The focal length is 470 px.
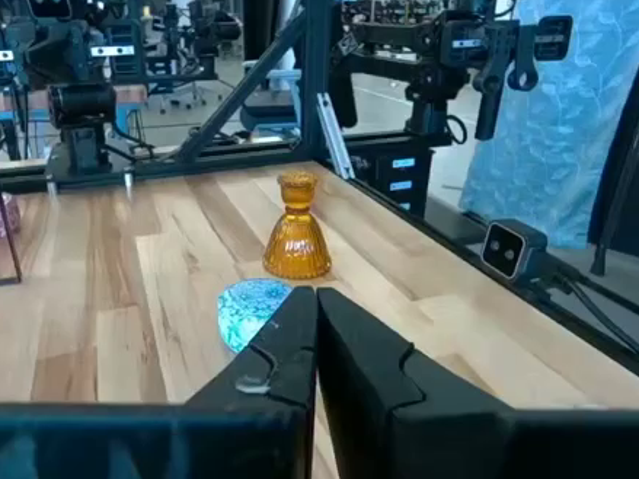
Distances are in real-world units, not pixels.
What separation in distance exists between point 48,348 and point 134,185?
1.250ft

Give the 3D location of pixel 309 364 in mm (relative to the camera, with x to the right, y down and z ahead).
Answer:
(-2, 19, 70)

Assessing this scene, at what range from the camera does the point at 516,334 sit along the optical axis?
40.2 cm

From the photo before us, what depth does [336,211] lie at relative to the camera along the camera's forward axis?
2.043ft

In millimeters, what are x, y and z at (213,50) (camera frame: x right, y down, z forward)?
(-558, -989, 2404)

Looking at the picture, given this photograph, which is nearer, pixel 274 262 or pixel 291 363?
pixel 291 363

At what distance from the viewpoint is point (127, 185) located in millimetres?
682

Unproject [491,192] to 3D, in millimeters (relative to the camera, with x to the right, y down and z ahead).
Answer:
(936, -257, 2688)

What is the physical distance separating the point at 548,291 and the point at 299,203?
0.243 metres

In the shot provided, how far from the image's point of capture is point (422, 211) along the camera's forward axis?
962 millimetres

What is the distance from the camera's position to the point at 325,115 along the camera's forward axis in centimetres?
77.4

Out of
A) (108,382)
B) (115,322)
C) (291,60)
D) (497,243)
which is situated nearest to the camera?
(108,382)

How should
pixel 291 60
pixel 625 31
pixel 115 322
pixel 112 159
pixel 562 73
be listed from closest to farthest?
pixel 115 322
pixel 112 159
pixel 291 60
pixel 625 31
pixel 562 73

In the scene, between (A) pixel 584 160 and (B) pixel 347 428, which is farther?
(A) pixel 584 160

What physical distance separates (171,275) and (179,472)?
44.5 cm

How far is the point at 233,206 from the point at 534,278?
1.208ft

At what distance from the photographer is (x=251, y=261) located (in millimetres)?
491

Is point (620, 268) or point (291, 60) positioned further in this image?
point (620, 268)

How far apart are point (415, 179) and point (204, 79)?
1.828 meters

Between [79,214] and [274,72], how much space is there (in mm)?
386

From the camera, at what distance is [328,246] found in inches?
20.83

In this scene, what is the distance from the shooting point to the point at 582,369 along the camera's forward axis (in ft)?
1.207

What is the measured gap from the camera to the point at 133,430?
0.034 metres
